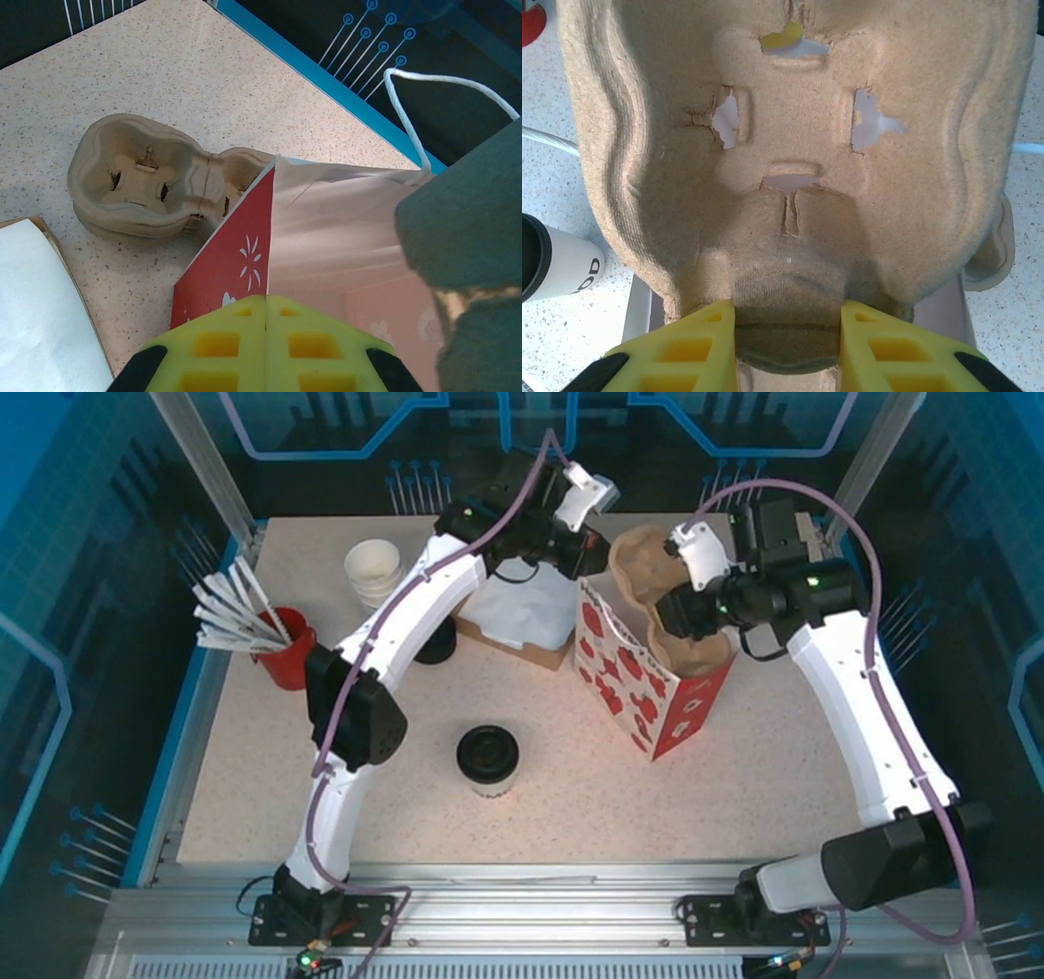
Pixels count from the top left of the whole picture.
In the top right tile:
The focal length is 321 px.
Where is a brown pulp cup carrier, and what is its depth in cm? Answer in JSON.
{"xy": [791, 139], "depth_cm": 11.6}
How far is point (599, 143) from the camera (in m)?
0.074
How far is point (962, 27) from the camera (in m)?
0.075
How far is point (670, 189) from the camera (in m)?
0.090
